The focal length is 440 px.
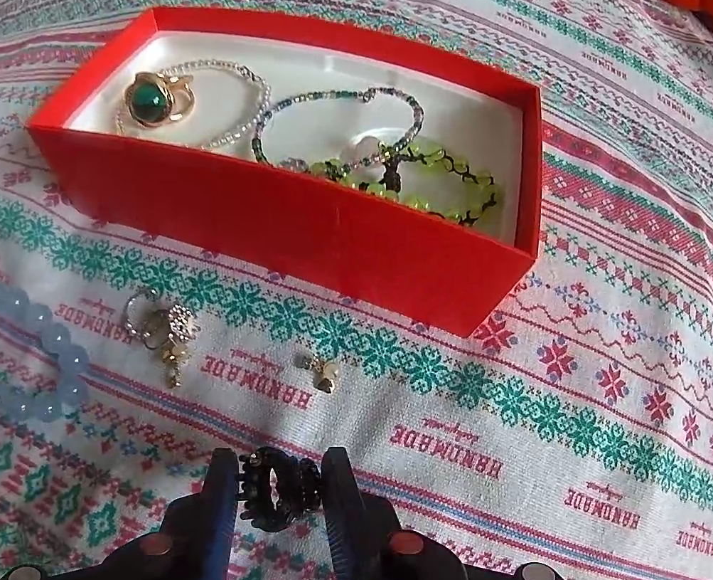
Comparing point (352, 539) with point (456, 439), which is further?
point (456, 439)

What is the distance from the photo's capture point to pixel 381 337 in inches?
6.19

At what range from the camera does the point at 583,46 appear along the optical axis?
0.911 feet

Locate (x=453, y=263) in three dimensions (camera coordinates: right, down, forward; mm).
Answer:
(29, -8, 129)

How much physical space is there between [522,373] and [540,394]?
1.1cm

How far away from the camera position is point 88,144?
0.125m

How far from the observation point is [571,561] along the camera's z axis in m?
0.127

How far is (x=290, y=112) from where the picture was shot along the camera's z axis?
162mm

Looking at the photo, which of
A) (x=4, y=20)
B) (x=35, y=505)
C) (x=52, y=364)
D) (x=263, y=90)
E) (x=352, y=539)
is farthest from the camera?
(x=4, y=20)

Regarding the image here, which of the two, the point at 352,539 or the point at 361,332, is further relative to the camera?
the point at 361,332

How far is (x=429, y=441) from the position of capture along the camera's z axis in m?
0.143

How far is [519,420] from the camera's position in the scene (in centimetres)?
14.7

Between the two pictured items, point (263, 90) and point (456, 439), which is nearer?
point (456, 439)

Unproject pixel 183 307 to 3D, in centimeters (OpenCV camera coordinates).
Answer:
(-6.4, 0.6, 15.5)

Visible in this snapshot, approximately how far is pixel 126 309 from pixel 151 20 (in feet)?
0.470

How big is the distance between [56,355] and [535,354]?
188 mm

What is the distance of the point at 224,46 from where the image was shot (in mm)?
173

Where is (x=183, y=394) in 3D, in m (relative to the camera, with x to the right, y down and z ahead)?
(-0.060, 0.036, 0.141)

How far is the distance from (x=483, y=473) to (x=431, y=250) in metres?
0.078

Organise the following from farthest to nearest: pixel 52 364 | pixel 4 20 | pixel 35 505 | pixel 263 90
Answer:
1. pixel 4 20
2. pixel 263 90
3. pixel 52 364
4. pixel 35 505

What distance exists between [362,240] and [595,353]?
0.110 meters

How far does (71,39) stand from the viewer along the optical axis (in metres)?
0.220

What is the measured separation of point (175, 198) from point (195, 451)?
0.290 feet
